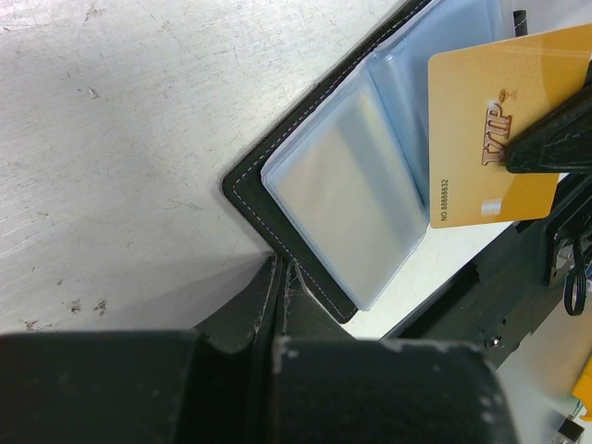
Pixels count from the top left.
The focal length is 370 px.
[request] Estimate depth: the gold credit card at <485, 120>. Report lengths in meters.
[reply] approximately 0.151 m
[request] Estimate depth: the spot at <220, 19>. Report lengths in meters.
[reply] approximately 0.111 m
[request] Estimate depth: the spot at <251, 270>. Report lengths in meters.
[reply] approximately 0.147 m
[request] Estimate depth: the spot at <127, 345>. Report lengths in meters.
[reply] approximately 0.033 m
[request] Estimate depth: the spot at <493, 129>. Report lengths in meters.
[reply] approximately 0.153 m
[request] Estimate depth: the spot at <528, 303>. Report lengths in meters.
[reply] approximately 0.333 m
